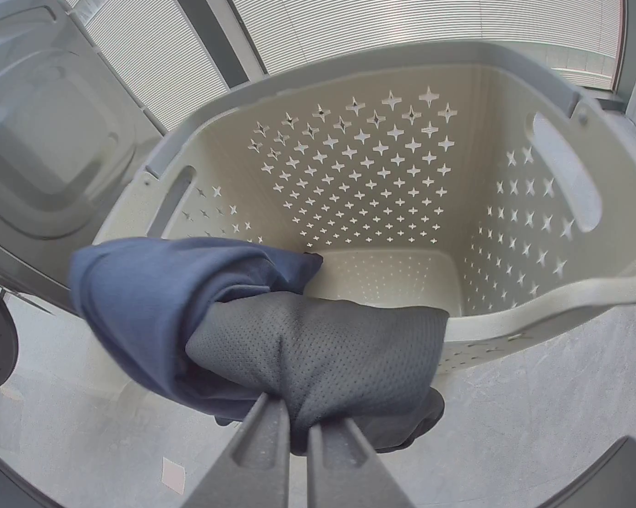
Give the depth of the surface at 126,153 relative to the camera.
12.5 in
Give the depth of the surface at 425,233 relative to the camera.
15.8 in
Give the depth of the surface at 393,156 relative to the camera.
11.3 in
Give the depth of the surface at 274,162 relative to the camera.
12.6 in
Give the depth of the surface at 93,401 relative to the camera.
18.0 in
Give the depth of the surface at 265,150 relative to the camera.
12.0 in
